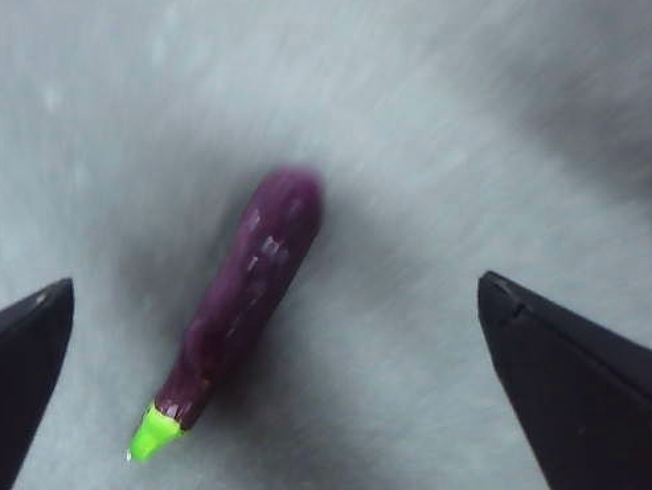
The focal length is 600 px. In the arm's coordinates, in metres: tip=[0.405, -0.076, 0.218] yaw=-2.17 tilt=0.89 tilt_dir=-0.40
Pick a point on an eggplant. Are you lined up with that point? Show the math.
Eggplant: pixel (241, 299)
Where the gripper would land, going straight down: (377, 414)
Gap right in the picture ≈ -0.061 m
Gap up in the picture ≈ 0.053 m
Picture right, in the arm's axes = (cos(yaw), sin(yaw)) = (cos(-2.17), sin(-2.17)) = (-0.564, -0.826)
Picture up, in the arm's axes = (-sin(yaw), cos(yaw)) = (0.826, -0.564)
Move = gap right * picture right + gap up * picture up = -0.061 * (-0.564, -0.826) + 0.053 * (0.826, -0.564) = (0.078, 0.020) m
Goal = tip + move = (0.405, -0.076) + (0.078, 0.020) = (0.483, -0.056) m
Distance to move = sqrt(0.078^2 + 0.020^2) = 0.081 m
Lined up (within 0.02 m)? 0.081 >= 0.02, so no
